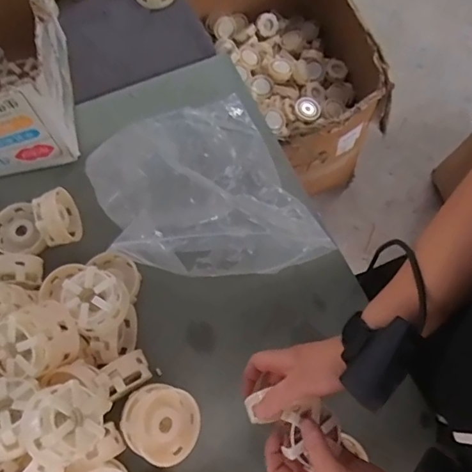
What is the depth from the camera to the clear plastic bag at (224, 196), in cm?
55.9
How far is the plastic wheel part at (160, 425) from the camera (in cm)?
46.6
